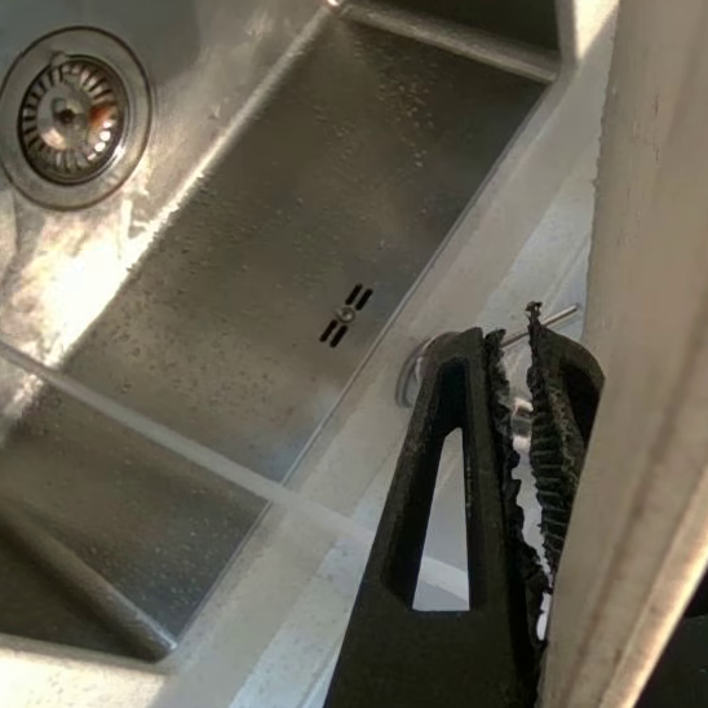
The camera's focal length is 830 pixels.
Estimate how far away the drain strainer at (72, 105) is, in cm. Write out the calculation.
Actual size: about 11.1 cm
Edge pixels: (72, 29), (72, 207)
Apparent size = 207 - 29 = 178 px
Distance = focal length * actual size / apparent size = 830 * 11.1 / 178 = 51.8 cm
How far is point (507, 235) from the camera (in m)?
0.625
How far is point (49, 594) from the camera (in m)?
0.482
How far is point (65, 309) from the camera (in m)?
0.577
